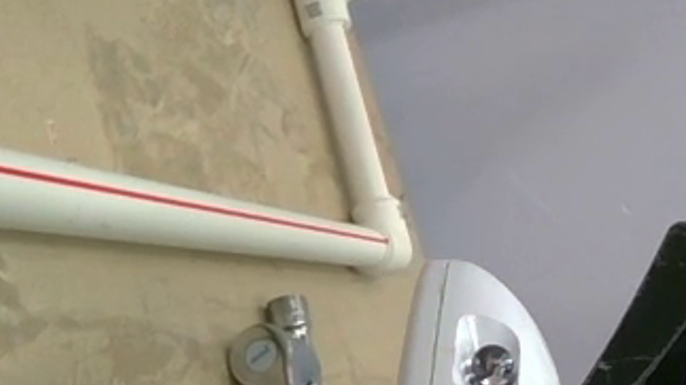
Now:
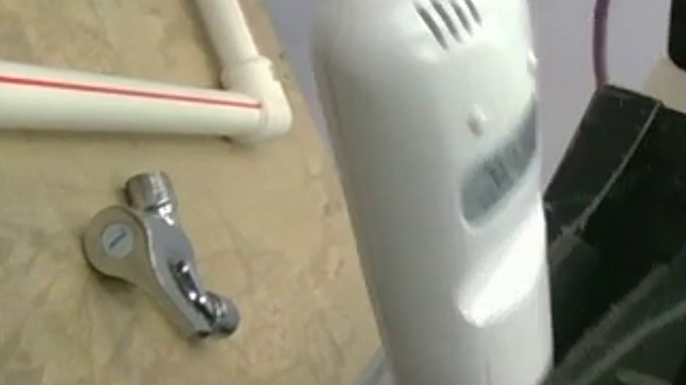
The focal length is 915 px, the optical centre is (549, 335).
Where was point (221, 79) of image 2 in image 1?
[353, 214]
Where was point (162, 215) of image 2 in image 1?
[298, 336]
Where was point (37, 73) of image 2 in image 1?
[215, 201]
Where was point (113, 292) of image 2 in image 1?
out of view
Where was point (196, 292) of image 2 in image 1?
out of view
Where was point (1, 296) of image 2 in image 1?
out of view
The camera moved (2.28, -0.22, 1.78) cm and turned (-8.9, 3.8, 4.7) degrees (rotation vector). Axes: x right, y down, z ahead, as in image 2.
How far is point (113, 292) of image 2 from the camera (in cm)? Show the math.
In image 1: out of view, so can't triangulate
Estimated depth ≈ 39.3 cm
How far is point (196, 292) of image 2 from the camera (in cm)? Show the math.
In image 1: out of view, so can't triangulate
Estimated depth ≈ 42.1 cm
